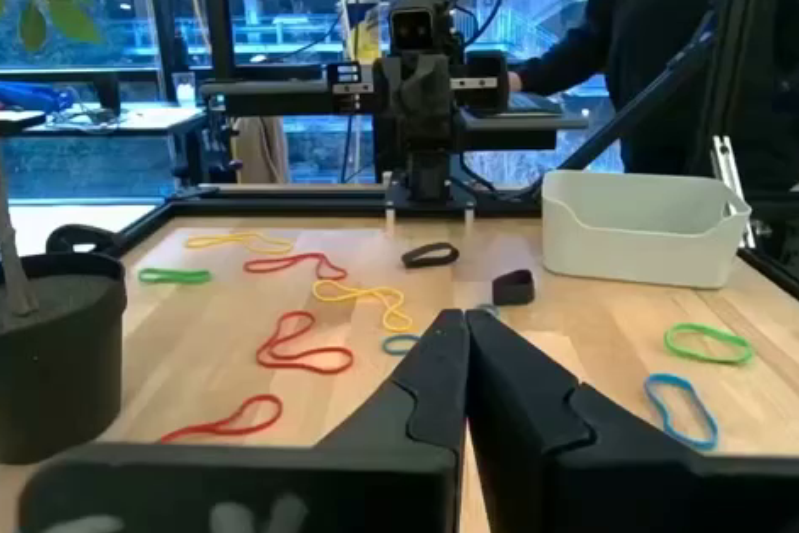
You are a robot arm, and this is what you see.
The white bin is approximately 0.180 m in width.
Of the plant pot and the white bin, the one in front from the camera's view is the plant pot.
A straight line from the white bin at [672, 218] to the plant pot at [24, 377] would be 0.640 m long.
